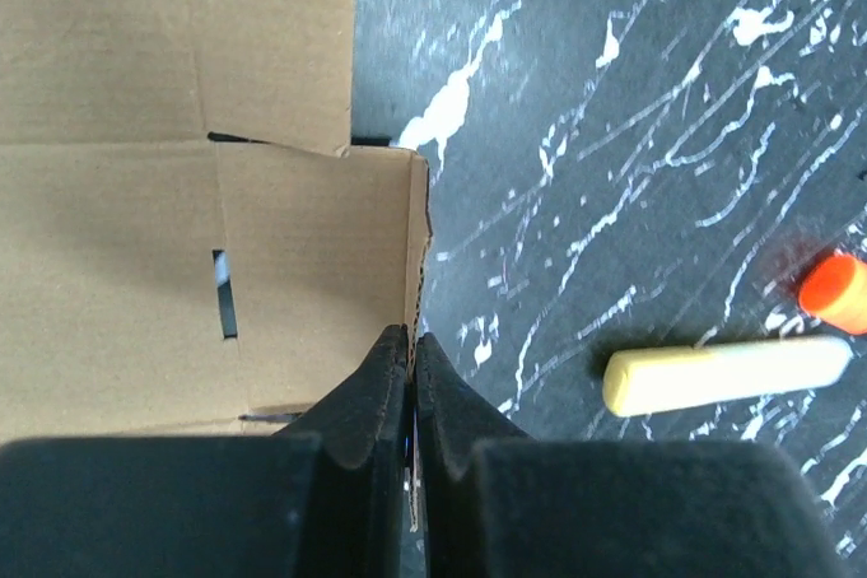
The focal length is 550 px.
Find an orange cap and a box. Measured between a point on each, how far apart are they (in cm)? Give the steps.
Orange cap: pixel (851, 292), depth ~ 20.7 cm
Box: pixel (74, 69), depth ~ 12.3 cm
Gap in the image plane ~ 24.8 cm
Depth gap = 20.7 - 12.3 = 8.4 cm
Total distance = sqrt(gap in the image plane**2 + depth gap**2) = sqrt(24.8**2 + 8.4**2) = 26.2 cm
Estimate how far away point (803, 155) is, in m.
0.19
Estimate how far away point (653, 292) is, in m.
0.20
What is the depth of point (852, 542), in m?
0.35
